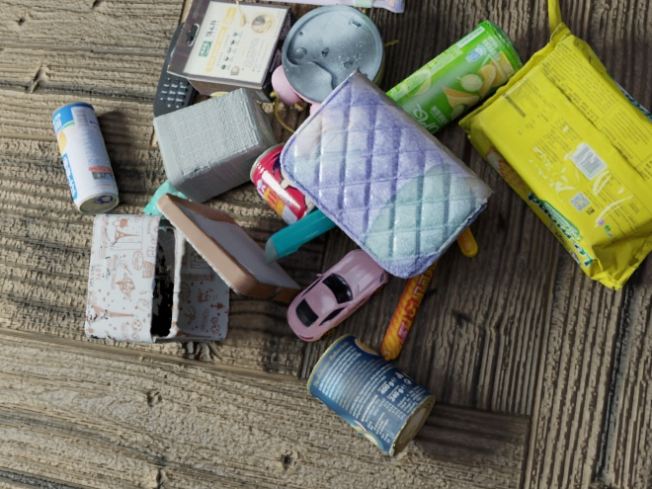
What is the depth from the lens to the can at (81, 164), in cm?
111.3
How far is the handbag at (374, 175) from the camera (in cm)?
91.9
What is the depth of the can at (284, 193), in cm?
100.9
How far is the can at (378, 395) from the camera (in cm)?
91.5
